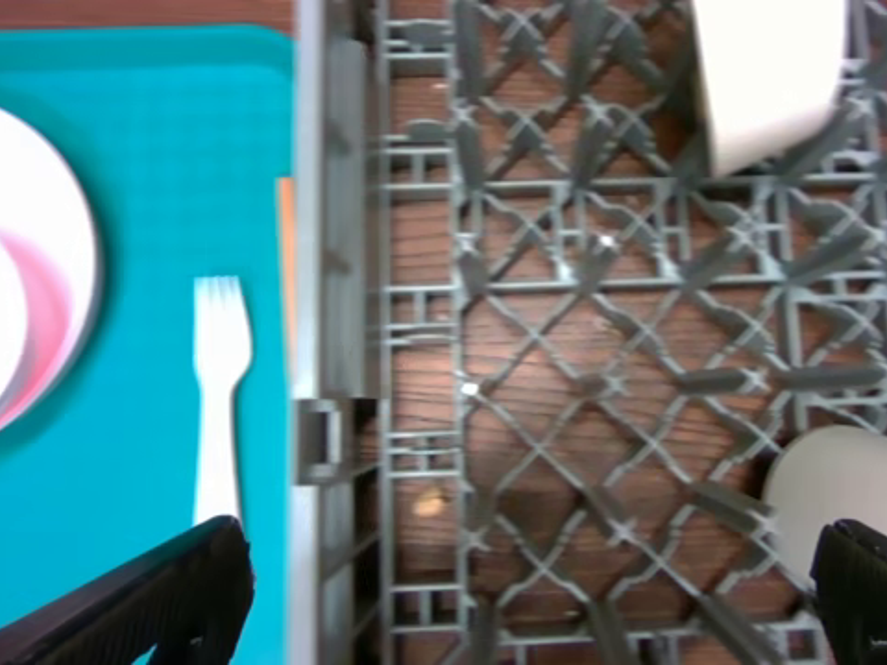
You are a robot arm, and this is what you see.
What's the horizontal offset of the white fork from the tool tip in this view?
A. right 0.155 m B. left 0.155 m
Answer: B
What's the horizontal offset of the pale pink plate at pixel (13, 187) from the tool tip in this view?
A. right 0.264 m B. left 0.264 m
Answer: B
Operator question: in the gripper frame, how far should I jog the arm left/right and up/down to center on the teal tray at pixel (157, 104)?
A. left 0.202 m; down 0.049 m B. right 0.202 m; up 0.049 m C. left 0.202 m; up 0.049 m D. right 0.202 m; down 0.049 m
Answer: C
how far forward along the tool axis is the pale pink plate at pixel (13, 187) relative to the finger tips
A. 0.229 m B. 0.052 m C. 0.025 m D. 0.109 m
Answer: A
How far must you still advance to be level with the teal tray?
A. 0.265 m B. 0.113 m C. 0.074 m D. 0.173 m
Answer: A
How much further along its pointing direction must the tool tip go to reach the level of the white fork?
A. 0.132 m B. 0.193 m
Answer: B
